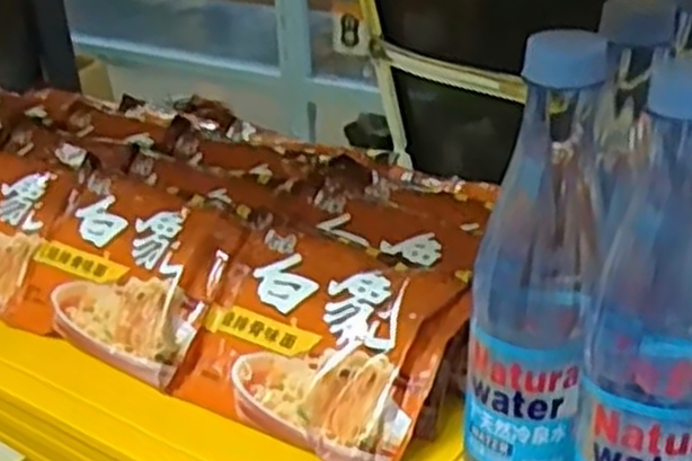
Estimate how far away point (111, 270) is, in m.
0.60
